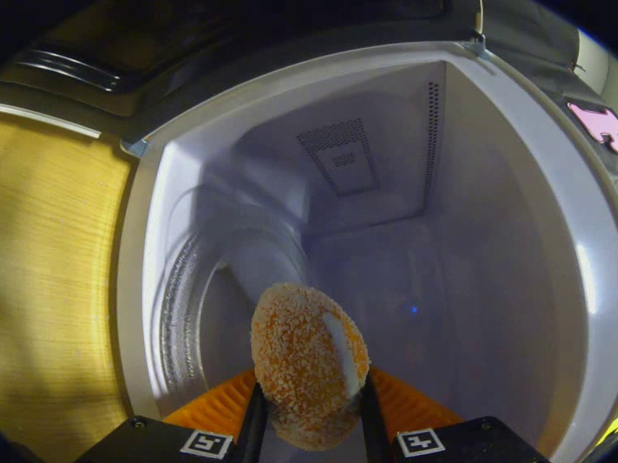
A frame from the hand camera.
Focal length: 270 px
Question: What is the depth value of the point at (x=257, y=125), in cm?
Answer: The depth is 14.3 centimetres.

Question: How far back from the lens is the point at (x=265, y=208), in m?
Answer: 0.228 metres from the camera.

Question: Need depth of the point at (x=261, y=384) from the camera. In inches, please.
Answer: About 4.0 inches from the camera.

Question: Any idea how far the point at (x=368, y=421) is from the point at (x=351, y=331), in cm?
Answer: Roughly 5.0 centimetres in a straight line.

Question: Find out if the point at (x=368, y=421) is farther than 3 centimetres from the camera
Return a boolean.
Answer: True

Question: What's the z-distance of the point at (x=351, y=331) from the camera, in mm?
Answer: Estimated at 113 millimetres.

